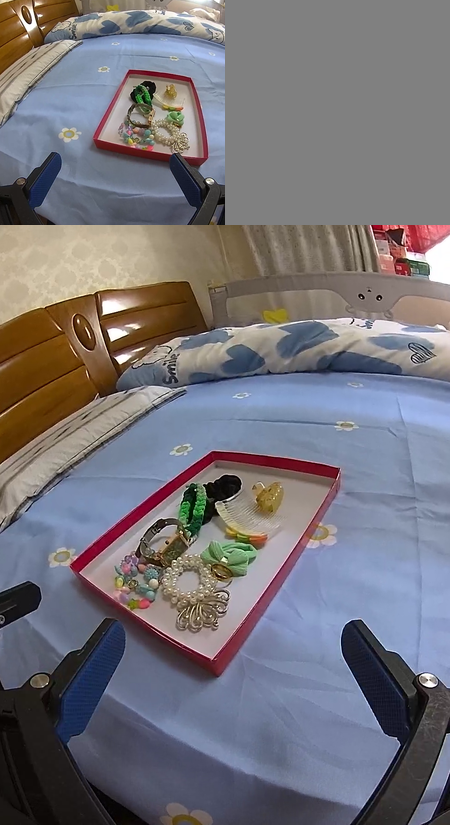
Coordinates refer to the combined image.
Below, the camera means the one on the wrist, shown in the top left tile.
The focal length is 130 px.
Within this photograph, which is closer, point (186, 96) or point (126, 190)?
point (126, 190)

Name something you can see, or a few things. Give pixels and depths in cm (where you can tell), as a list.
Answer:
- red tray (104, 123): 26.9 cm
- grey striped pillow (16, 85): 40.4 cm
- watch (141, 117): 28.9 cm
- blue-and-white quilt (142, 24): 75.9 cm
- beaded bracelet (135, 139)
- pearl bracelet (165, 131)

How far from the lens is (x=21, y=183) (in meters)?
0.059

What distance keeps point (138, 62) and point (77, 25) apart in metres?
0.657

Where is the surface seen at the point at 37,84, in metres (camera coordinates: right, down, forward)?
(-0.318, -0.121, 0.475)

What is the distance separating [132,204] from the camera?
15.8 centimetres

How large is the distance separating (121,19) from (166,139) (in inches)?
35.46

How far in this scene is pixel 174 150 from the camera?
213 millimetres

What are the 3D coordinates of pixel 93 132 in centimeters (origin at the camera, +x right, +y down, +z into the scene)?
(-4.0, 4.3, 27.1)

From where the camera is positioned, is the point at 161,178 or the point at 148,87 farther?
the point at 148,87

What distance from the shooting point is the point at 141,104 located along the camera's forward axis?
11.37 inches

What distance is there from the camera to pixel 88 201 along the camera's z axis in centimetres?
16.9

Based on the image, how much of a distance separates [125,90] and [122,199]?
287 mm

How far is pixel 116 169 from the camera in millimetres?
205

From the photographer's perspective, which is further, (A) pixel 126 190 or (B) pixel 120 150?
(B) pixel 120 150

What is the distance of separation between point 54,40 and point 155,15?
2.620 feet

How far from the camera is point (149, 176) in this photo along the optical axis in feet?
0.616

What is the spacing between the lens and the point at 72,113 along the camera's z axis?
325 mm
